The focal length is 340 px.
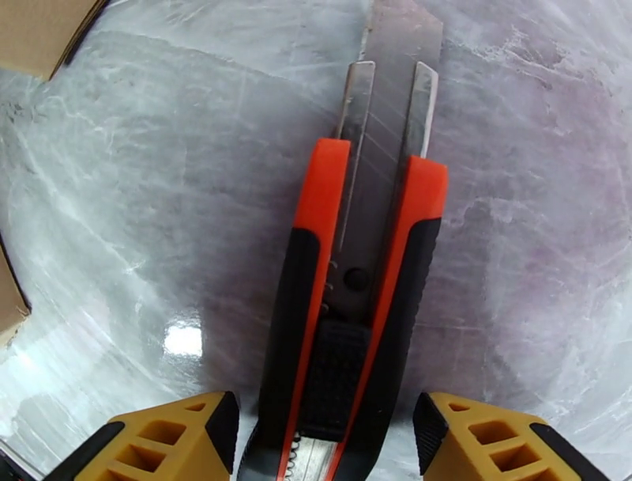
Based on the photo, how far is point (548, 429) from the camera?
5.5 centimetres

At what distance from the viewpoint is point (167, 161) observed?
7.8cm

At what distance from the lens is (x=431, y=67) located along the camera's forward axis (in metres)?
0.068

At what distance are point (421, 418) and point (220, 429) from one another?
2.26 inches

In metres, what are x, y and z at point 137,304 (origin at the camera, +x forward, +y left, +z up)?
(0.089, 0.058, -0.020)

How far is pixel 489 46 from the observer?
66 mm

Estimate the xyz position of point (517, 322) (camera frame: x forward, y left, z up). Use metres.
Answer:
(0.083, -0.056, -0.024)

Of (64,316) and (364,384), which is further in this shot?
(64,316)

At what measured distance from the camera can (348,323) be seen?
0.230ft

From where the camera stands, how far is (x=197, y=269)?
84mm

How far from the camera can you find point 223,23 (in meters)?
0.069

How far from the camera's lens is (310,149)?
7.6 cm

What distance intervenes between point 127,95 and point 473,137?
0.308ft

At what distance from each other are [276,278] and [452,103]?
62 mm

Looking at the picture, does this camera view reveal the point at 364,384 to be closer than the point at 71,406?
Yes

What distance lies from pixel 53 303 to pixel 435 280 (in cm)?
13.5

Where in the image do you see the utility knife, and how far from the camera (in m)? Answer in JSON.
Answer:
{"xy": [347, 317], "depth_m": 0.072}
